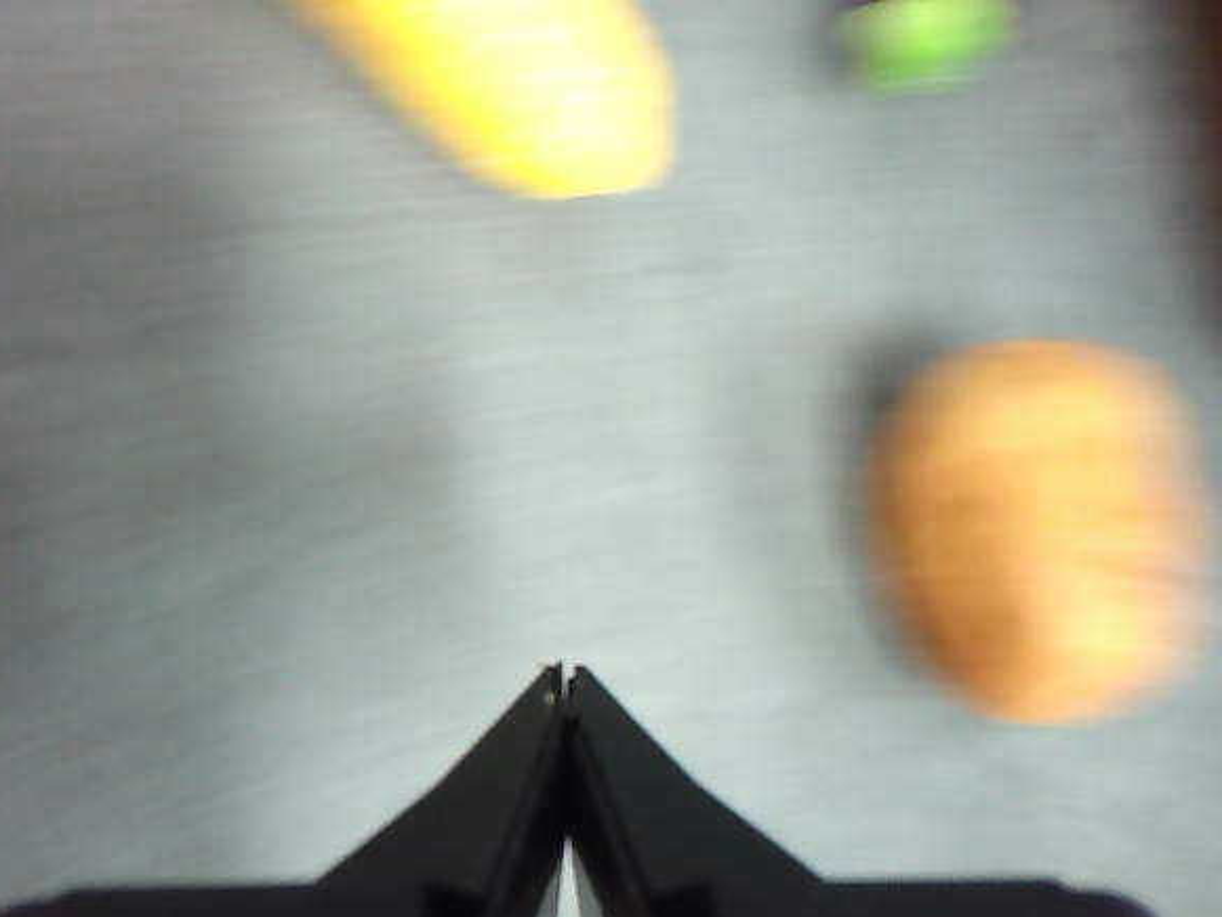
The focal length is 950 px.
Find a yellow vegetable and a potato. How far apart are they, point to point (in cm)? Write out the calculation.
Yellow vegetable: at (507, 85), depth: about 19.2 cm
Potato: at (1044, 526), depth: about 21.1 cm
Gap in the image plane: about 14.7 cm
Depth gap = 21.1 - 19.2 = 1.9 cm
Total distance = sqrt(gap in the image plane^2 + depth gap^2) = sqrt(14.7^2 + 1.9^2) = 14.8 cm
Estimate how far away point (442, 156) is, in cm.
21.8
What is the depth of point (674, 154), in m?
0.241
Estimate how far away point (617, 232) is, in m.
0.232
